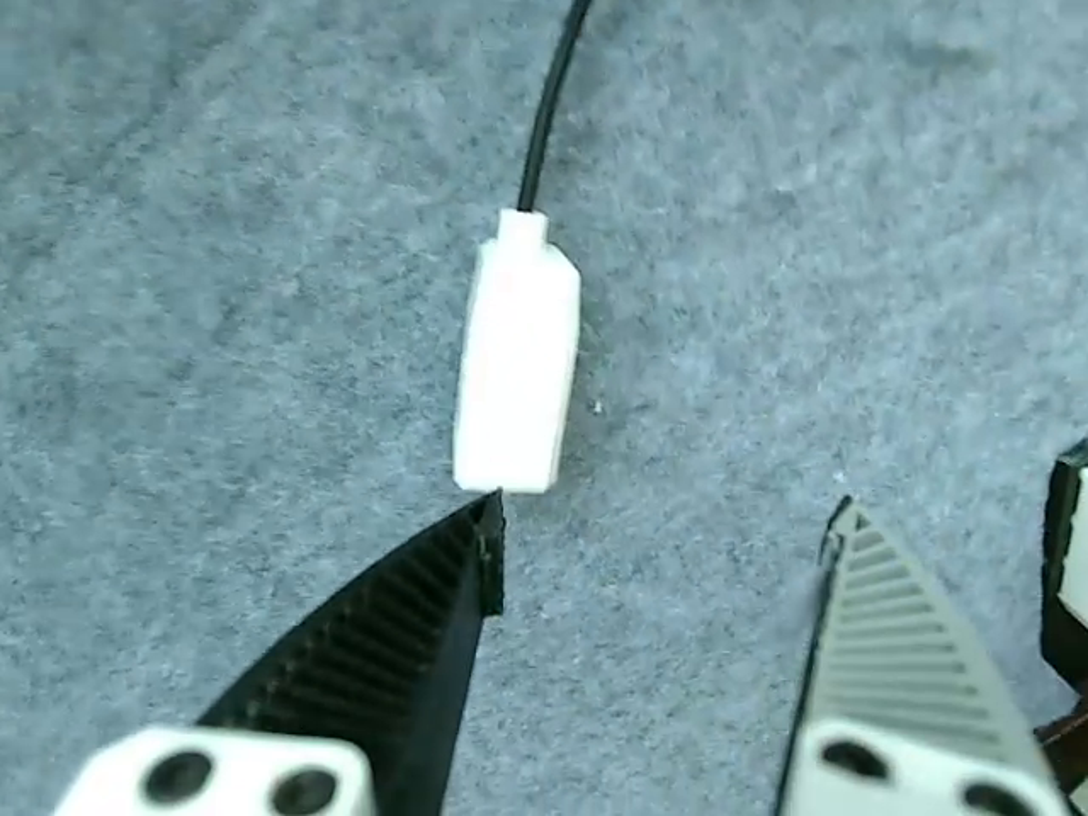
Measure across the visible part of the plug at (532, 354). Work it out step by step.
Actual size ≈ 2.2 cm
Endpoints: (464, 346), (576, 360)
Apparent size = √((576 − 464)² + (360 − 346)²) = 113 px
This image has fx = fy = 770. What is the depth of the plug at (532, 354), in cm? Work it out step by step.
Depth = focal length × actual size / apparent size = 770 × 2.2 / 113 = 15.0 cm
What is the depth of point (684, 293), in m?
0.18
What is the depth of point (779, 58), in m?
0.16
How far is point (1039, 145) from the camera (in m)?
0.17
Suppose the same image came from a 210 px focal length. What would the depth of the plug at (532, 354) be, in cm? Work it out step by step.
Depth = focal length × actual size / apparent size = 210 × 2.2 / 113 = 4.1 cm
